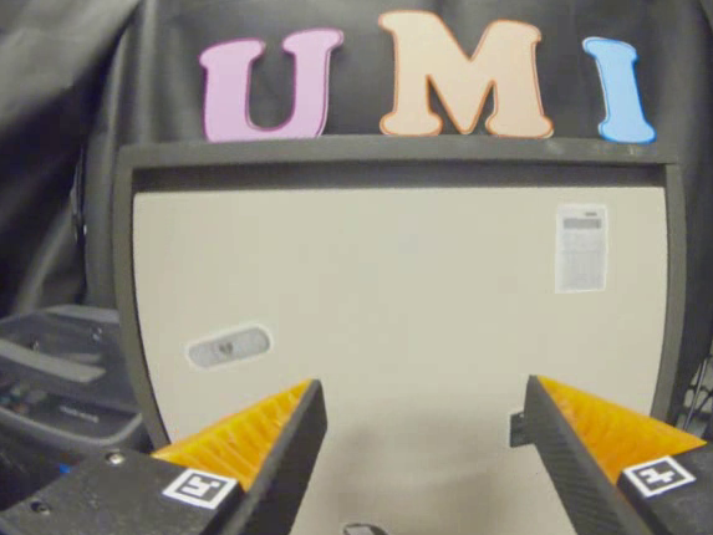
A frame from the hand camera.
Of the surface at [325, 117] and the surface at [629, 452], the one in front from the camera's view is the surface at [629, 452].
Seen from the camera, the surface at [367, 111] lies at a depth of 37.6 cm.
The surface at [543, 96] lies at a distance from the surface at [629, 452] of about 40.2 cm.
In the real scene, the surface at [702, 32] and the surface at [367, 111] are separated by 52.5 cm, point to point.
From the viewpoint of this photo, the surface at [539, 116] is 35.6 cm away.
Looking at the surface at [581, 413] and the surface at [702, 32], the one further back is the surface at [702, 32].
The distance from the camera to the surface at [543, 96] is 35.6 cm.
